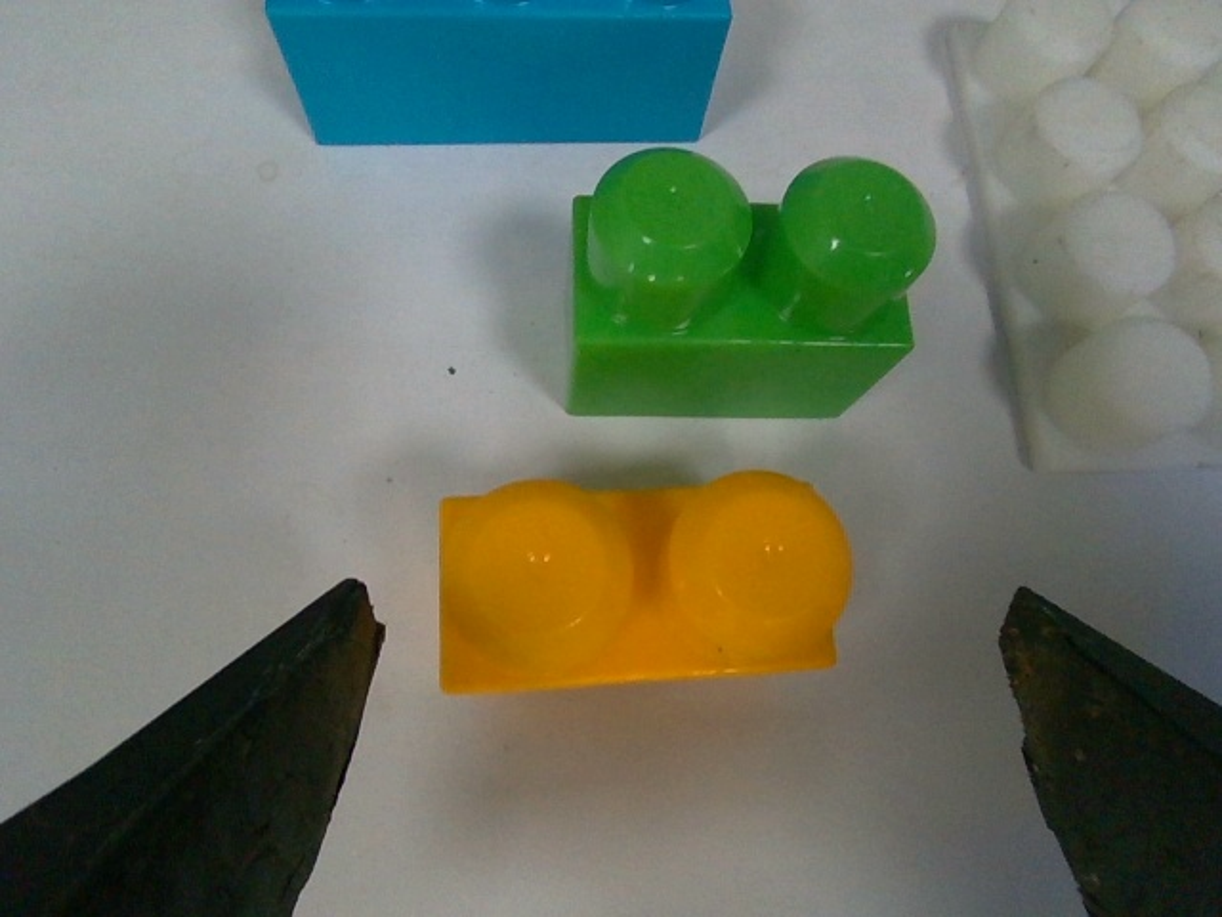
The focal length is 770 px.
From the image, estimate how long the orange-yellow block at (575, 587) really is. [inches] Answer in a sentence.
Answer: In real life, the orange-yellow block at (575, 587) is about 2.2 inches long.
